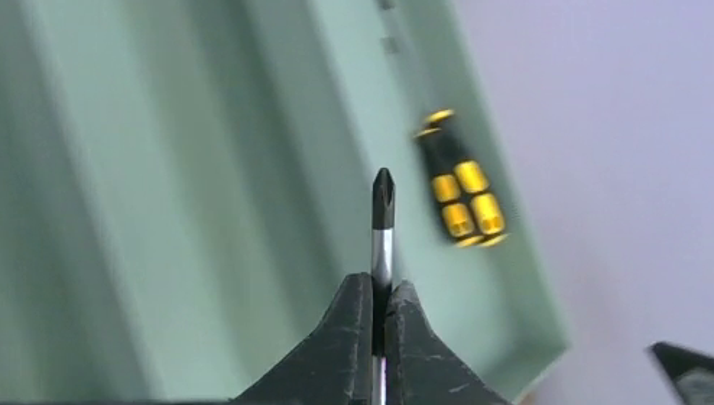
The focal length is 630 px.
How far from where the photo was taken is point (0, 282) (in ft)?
1.338

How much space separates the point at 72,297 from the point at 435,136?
0.254 meters

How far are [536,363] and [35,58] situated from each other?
14.33 inches

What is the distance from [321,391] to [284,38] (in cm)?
29.3

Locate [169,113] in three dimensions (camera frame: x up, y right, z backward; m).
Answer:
(0.054, -0.113, -0.384)

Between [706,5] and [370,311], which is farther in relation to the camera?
[706,5]

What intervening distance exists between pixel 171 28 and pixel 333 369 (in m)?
0.358

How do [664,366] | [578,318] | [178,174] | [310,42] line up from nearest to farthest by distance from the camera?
1. [310,42]
2. [178,174]
3. [664,366]
4. [578,318]

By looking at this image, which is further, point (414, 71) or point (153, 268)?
point (414, 71)

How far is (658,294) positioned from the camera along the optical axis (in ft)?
2.468

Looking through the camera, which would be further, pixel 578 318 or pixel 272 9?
pixel 578 318

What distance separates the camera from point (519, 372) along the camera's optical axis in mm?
431

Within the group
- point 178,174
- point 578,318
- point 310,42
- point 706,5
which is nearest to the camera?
point 310,42

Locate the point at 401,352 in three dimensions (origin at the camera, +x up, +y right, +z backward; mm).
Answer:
(-23, 7, -97)

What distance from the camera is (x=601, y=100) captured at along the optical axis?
2.551 ft

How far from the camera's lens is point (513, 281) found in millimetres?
465

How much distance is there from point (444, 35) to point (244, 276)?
229 millimetres

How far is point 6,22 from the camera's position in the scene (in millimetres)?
305

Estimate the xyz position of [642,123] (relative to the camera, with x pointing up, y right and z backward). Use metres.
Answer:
(0.096, 0.348, -0.749)

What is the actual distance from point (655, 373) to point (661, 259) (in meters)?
0.145

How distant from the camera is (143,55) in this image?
381mm

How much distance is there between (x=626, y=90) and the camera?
75.8 centimetres

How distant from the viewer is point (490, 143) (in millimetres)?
457
